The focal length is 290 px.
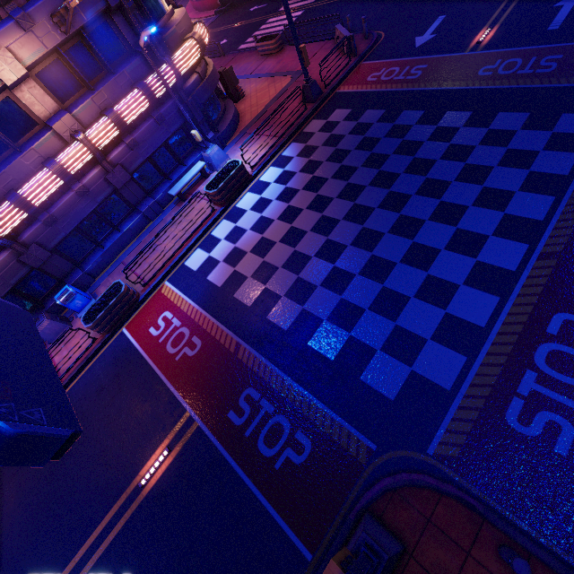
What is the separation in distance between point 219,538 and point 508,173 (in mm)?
13073

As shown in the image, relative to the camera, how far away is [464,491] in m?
5.71

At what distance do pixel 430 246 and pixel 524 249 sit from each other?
227cm

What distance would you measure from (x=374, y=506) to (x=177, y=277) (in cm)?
1060

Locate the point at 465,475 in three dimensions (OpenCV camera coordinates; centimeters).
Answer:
(361, 383, 582)

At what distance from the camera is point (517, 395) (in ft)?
20.2

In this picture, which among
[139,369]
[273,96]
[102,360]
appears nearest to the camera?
[139,369]

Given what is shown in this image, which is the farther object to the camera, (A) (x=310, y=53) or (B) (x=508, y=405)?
(A) (x=310, y=53)

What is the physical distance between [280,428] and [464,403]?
4.48 meters

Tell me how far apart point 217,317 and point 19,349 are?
746 cm

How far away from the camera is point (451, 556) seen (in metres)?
5.19

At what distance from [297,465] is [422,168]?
10522mm

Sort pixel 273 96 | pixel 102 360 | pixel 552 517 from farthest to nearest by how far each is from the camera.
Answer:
pixel 273 96
pixel 102 360
pixel 552 517

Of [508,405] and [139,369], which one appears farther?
[139,369]

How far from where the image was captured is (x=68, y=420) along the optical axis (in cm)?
261

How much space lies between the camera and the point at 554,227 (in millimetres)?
7672

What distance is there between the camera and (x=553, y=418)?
576 centimetres

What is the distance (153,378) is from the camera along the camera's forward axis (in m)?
10.1

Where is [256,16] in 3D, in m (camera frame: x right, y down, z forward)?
(-3.24, -28.30, 30.03)

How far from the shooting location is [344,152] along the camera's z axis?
12680 mm

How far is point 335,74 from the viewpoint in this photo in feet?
53.0

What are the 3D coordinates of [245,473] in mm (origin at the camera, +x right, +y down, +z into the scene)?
(-1076, 4800, 7402)

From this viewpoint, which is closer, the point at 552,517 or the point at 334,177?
the point at 552,517
